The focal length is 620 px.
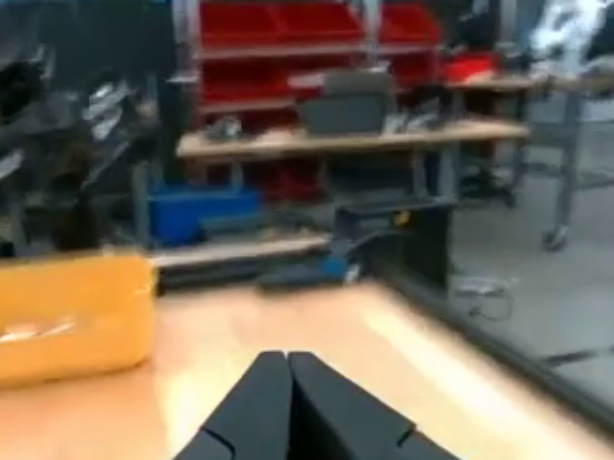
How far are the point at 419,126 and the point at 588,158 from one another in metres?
1.854

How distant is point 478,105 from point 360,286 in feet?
10.839

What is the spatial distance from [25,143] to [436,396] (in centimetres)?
42.2

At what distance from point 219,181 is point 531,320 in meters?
1.701

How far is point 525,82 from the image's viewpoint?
3696 mm

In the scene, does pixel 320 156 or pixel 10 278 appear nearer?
pixel 10 278

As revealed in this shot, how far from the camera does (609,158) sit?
15.174ft

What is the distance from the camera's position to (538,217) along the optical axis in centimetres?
456.3

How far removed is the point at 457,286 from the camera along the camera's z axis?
3.218 meters

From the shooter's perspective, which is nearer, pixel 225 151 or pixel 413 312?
pixel 413 312

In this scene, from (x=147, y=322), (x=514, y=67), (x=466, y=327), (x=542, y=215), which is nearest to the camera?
(x=147, y=322)

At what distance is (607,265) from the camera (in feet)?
11.612

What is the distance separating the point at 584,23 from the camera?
3589mm

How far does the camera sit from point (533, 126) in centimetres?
385.4

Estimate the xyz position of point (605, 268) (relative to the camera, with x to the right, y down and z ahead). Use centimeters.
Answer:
(157.1, 21.6, 346.8)

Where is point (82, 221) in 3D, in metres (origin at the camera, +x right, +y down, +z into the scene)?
(-0.263, -0.010, 0.692)

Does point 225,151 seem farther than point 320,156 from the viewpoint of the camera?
No

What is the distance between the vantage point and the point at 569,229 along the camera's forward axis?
426.9 cm

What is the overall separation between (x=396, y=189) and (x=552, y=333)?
3.955 ft

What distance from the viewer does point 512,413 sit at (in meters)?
0.493

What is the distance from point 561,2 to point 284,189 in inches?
71.51

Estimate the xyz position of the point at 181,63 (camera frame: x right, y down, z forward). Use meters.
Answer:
(-0.764, -0.997, 3.684)

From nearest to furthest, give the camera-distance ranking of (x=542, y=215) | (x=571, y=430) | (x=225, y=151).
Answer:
(x=571, y=430) < (x=225, y=151) < (x=542, y=215)
